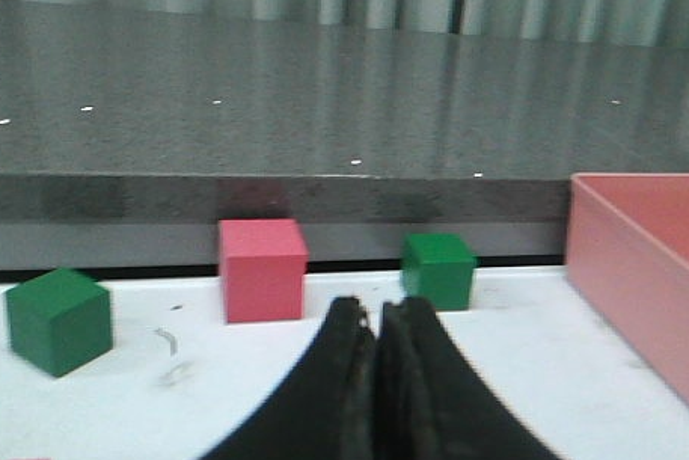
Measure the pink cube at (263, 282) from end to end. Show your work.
True size ≈ 7.8 cm
Endpoints: (261, 221), (265, 320)
Size in the image = √((265 − 261)² + (320 − 221)²) = 99 px
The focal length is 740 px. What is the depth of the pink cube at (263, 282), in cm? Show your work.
Depth = focal length × true size ÷ size in the image = 740 × 7.8 ÷ 99 = 58.3 cm
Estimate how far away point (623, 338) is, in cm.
60.5
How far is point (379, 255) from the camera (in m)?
0.662
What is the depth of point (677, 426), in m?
0.516
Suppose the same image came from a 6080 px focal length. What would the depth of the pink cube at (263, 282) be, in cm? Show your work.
Depth = focal length × true size ÷ size in the image = 6080 × 7.8 ÷ 99 = 479.0 cm
